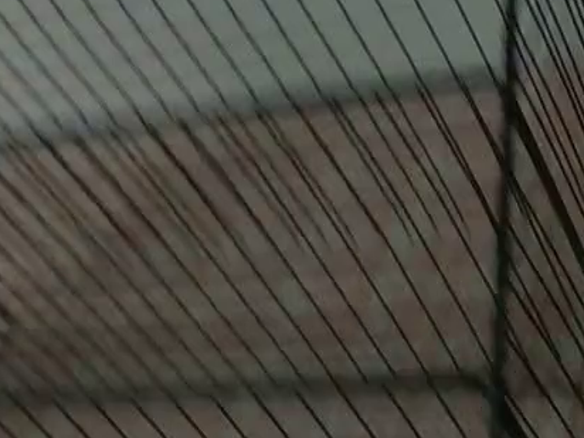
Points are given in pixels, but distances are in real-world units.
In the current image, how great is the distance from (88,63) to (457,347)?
10.52 inches

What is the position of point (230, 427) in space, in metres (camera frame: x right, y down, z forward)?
(-0.028, 0.094, 0.582)

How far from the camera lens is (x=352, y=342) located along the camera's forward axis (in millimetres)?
583

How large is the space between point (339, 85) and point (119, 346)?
0.17 m

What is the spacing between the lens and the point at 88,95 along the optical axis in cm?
72.3

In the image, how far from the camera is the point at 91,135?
75.3 centimetres

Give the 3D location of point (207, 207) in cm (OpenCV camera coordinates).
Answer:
(-4.4, -0.6, 68.9)

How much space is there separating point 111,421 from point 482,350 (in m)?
0.19

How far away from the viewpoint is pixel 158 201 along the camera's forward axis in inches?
27.90

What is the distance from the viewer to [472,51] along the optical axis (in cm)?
62.2

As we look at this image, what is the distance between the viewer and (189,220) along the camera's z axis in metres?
0.69

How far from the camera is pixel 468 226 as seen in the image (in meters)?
0.59

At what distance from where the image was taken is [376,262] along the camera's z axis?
0.61 meters

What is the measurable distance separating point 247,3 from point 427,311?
180 millimetres

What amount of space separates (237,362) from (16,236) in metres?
0.19

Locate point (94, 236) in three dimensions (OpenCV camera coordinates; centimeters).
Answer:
(-10.6, 0.9, 71.3)

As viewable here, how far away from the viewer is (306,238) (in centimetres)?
62.9

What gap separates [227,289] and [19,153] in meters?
0.20
